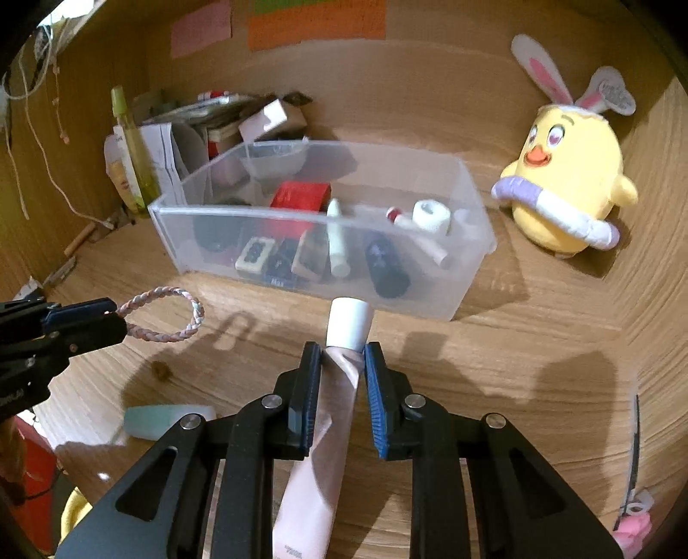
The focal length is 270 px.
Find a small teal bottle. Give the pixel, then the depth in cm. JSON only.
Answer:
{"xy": [164, 421], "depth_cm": 11.6}

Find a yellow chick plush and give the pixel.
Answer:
(564,189)

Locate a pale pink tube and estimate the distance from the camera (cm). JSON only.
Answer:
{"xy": [330, 430], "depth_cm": 9.2}

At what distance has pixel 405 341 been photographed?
0.565 feet

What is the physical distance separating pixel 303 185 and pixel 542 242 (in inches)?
10.49

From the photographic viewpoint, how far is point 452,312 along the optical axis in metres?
0.175

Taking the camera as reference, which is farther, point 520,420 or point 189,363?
point 189,363

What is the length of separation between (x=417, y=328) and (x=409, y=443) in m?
0.123

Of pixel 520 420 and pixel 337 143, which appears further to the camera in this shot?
pixel 337 143

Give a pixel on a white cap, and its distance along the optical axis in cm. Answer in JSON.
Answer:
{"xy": [348, 323], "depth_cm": 11.6}

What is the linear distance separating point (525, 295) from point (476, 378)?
4.06 inches

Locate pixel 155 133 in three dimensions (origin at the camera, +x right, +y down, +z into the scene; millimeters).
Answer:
(-238, -195, 238)

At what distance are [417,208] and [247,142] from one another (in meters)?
0.214

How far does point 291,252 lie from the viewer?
172 mm

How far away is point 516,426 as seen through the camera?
0.121 m

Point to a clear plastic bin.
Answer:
[473,266]

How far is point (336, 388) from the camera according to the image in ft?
0.334

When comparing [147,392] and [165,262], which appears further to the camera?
[165,262]

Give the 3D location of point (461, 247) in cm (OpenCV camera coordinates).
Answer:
(6.5, -2.0, 13.1)

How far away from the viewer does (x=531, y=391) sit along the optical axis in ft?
0.444

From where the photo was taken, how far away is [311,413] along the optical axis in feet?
0.252

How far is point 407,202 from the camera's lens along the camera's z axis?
11.02 inches
